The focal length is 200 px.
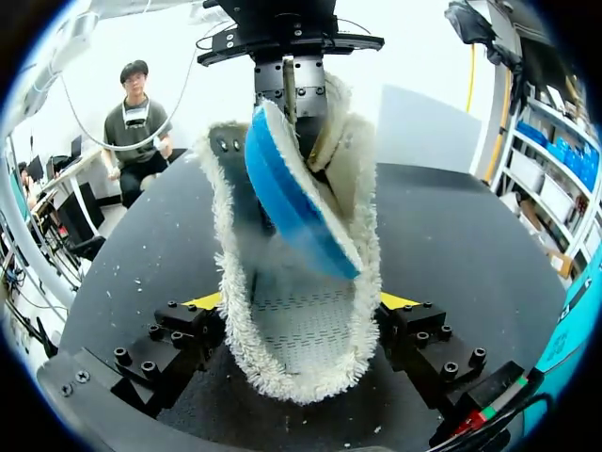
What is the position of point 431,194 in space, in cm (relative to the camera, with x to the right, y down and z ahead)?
(19.1, -4.2, 24.4)

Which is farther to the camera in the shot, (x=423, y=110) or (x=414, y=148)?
(x=414, y=148)

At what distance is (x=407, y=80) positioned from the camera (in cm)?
96.2

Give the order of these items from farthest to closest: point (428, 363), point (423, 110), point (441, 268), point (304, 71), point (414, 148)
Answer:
1. point (414, 148)
2. point (423, 110)
3. point (441, 268)
4. point (304, 71)
5. point (428, 363)

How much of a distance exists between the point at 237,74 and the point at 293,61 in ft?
4.742

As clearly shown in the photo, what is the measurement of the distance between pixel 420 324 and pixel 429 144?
36.4 centimetres

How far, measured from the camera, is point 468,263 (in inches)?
5.65

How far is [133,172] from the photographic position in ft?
3.265

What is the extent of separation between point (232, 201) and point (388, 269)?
0.124 metres

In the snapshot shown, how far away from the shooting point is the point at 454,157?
31.9cm

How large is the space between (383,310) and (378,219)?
12.8cm

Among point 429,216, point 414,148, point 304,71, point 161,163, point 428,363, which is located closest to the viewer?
point 428,363

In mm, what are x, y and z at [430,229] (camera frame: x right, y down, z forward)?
(140, 7, 183)

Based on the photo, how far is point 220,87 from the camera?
112.9 centimetres

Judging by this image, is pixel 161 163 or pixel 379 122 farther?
pixel 161 163

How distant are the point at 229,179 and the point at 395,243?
5.79 inches

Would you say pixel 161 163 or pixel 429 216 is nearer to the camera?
pixel 429 216

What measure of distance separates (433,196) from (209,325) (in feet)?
0.975

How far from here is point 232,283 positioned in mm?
77

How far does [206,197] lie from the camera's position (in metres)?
0.220

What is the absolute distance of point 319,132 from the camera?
121 mm

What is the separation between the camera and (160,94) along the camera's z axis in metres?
1.034

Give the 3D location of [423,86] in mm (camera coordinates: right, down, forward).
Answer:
(881, -983, 970)
